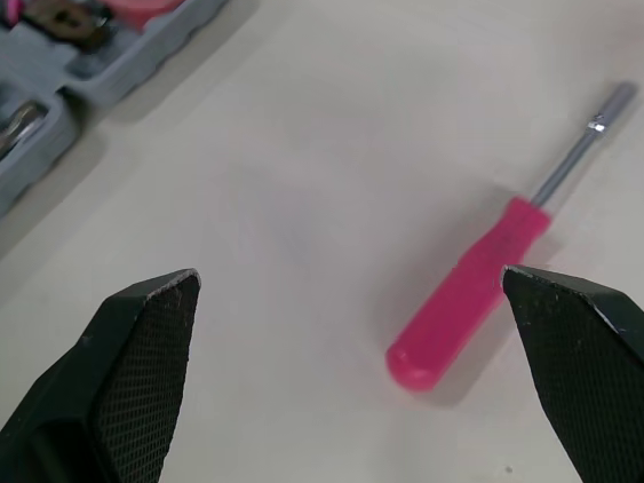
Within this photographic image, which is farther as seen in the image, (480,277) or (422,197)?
(422,197)

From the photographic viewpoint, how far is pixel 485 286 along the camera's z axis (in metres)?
0.16

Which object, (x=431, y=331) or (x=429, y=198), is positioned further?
(x=429, y=198)

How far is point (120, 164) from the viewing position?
21.7 cm

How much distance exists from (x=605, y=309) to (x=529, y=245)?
4.30 inches

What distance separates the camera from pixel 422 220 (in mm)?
192

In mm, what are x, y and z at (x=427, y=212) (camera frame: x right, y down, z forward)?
(45, -13, 193)

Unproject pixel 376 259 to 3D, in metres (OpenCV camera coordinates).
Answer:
(0.022, 0.007, 0.187)

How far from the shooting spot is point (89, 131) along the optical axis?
0.23m

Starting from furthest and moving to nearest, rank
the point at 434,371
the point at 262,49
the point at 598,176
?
the point at 262,49 > the point at 598,176 > the point at 434,371

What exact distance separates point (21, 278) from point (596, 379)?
0.22 metres

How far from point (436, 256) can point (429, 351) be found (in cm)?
4.5

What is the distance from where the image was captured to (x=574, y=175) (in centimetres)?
19.2

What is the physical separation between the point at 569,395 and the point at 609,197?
0.14 metres

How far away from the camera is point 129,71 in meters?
0.23

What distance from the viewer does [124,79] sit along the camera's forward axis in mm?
230

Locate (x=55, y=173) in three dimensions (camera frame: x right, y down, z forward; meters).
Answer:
(-0.132, -0.034, 0.218)

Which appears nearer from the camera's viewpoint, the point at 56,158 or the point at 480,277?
the point at 480,277

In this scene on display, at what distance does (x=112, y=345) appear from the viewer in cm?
6.4

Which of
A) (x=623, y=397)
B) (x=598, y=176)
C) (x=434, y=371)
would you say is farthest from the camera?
(x=598, y=176)

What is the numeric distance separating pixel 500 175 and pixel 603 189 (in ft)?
0.14

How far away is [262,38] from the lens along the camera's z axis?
0.24 m

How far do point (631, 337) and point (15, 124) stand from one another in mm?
259
